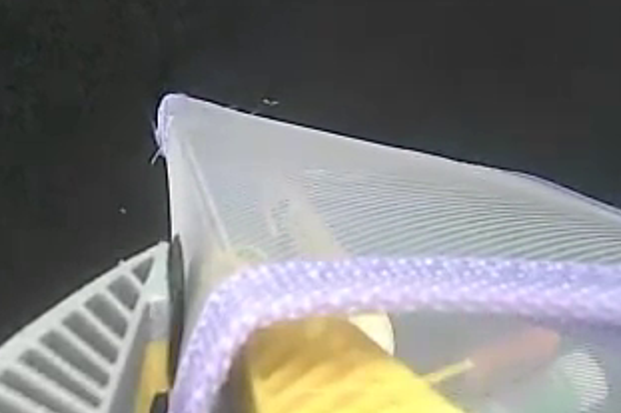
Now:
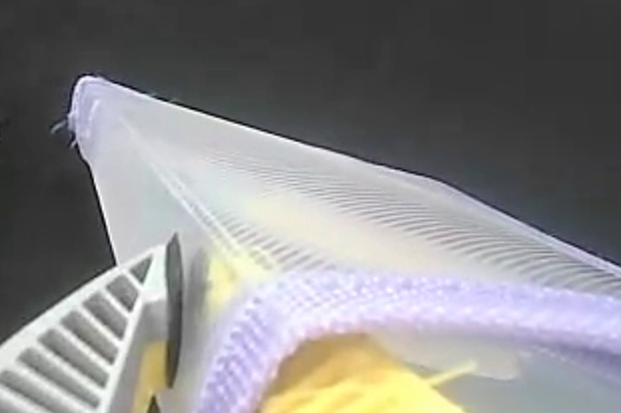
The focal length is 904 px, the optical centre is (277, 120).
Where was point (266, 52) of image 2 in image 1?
out of view
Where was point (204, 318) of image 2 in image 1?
moved
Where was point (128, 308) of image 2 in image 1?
on the gripper
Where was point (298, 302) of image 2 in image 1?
moved
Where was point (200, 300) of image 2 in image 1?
moved
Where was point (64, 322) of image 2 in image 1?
on the gripper
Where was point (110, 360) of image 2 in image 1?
on the gripper
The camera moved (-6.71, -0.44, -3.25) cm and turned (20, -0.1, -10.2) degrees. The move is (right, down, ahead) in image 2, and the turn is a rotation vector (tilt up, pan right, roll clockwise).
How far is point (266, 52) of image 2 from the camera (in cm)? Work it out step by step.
Match in image 1: out of view, so can't triangulate
Estimated depth ≈ 35.1 cm
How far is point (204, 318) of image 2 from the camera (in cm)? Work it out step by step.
Match in image 1: it moved, so can't triangulate
Estimated depth ≈ 12.1 cm
